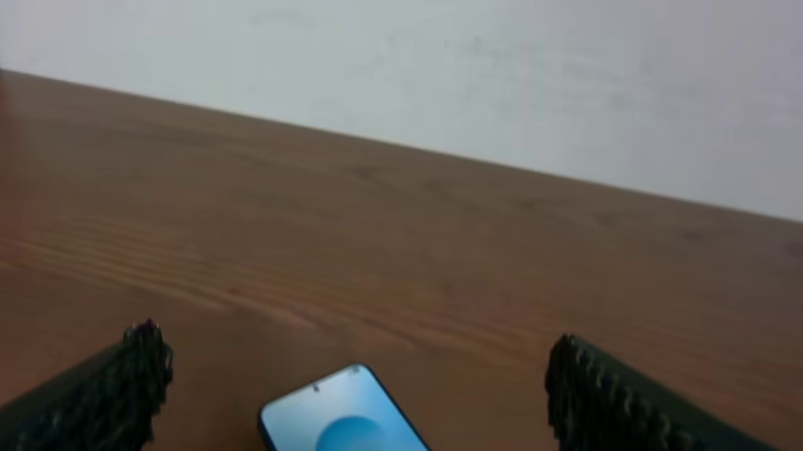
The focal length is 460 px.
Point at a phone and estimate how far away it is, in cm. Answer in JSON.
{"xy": [341, 415], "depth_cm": 25.8}
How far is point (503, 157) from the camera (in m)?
0.616
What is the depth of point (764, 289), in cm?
46.3
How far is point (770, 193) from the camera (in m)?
0.612
